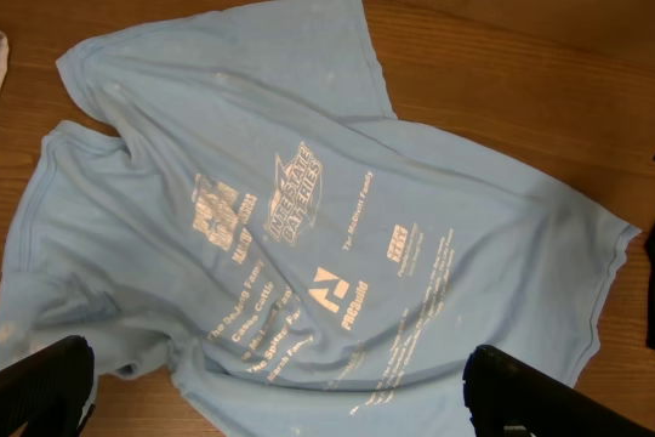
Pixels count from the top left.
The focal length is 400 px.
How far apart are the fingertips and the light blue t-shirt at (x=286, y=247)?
approx. 0.330 metres
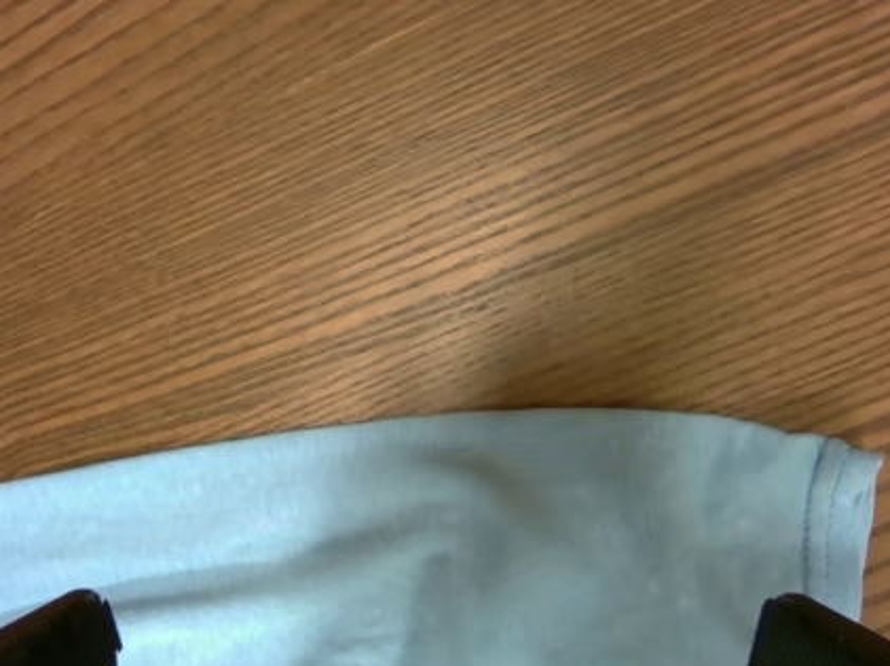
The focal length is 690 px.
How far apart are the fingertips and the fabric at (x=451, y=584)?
approx. 0.135 metres
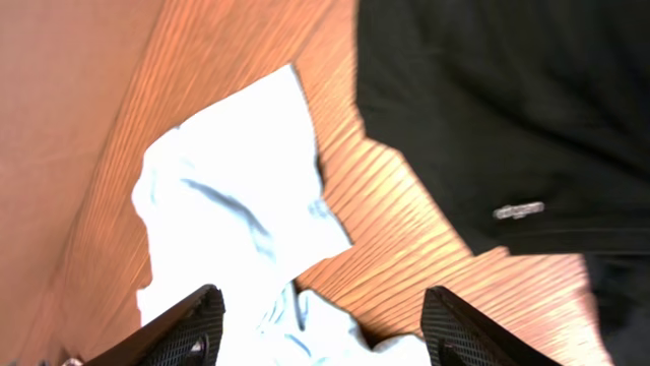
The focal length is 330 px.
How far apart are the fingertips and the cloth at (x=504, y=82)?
approx. 0.214 metres
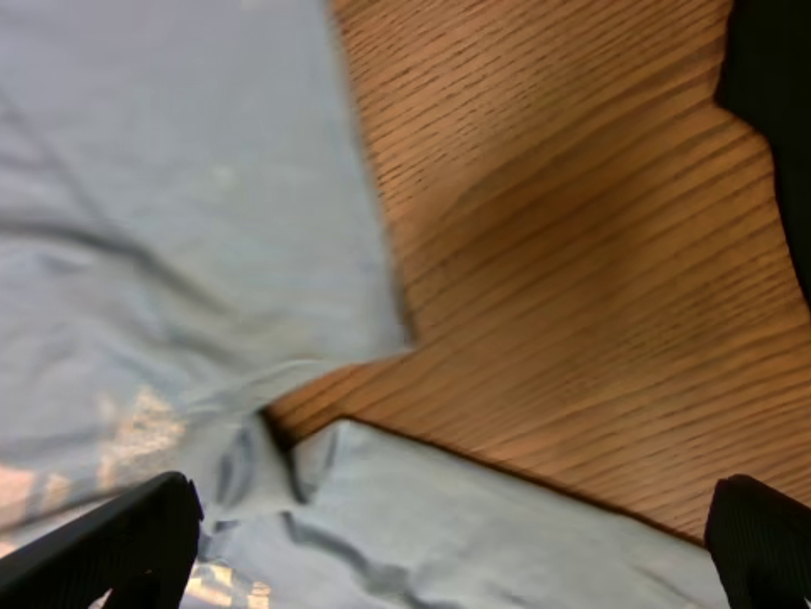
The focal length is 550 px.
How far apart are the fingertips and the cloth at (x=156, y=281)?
approx. 0.233 metres
